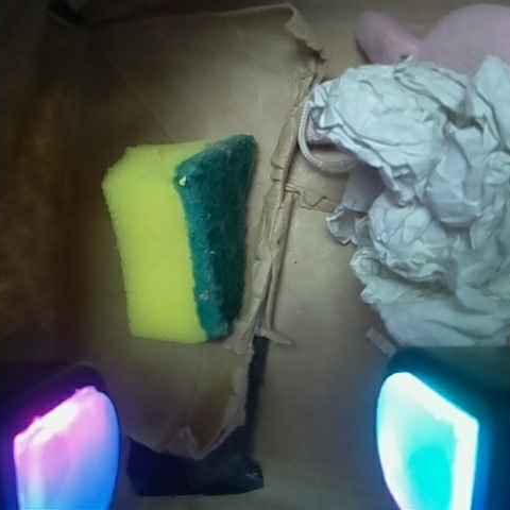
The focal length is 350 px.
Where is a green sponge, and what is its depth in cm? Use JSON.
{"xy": [175, 197], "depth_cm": 8.2}
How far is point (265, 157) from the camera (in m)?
0.113
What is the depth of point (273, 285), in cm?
10.9
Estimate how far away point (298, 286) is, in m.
0.112
